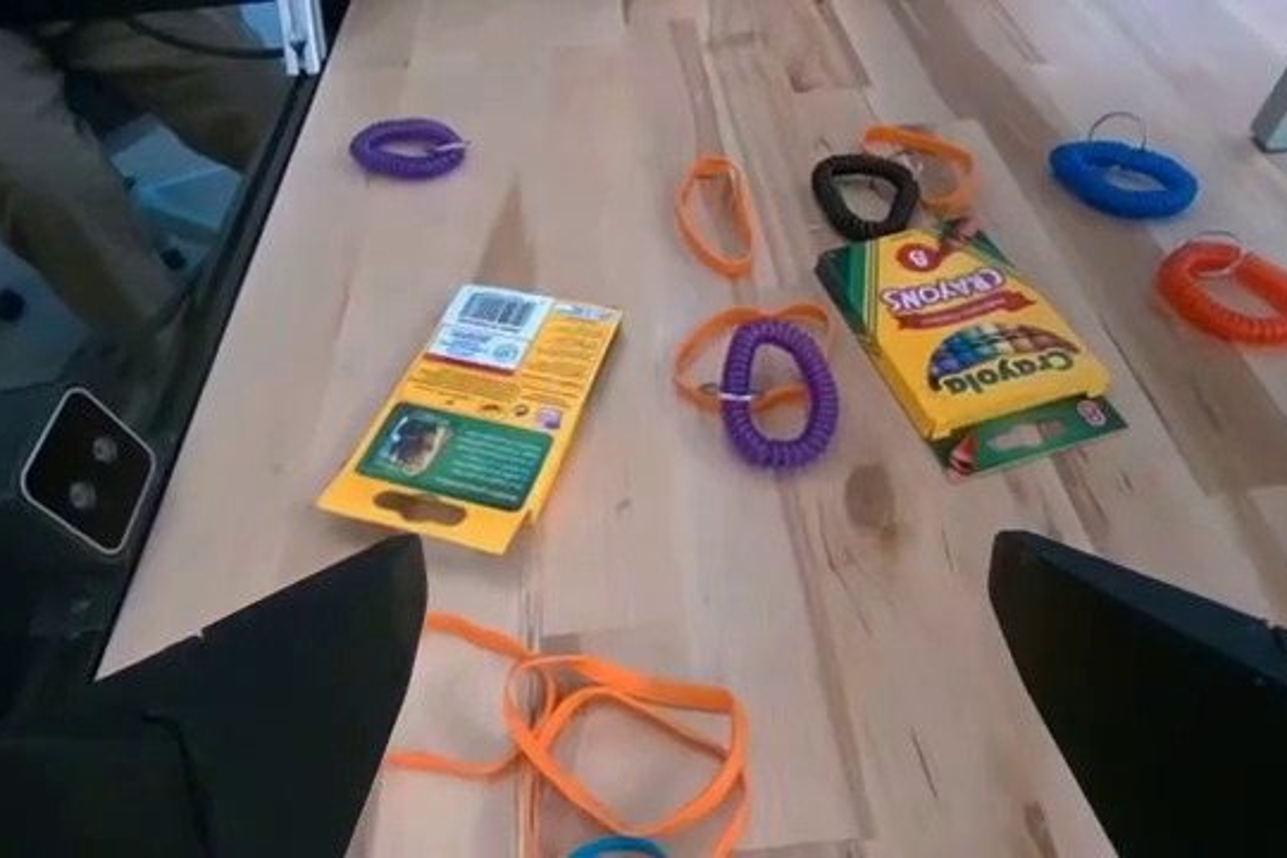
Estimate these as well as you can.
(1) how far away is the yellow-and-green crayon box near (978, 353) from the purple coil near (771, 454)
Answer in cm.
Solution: That's roughly 8.9 centimetres.
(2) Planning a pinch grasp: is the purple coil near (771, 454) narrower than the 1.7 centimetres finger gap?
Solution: No.
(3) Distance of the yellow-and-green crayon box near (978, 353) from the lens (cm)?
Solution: Depth: 28.3 centimetres.
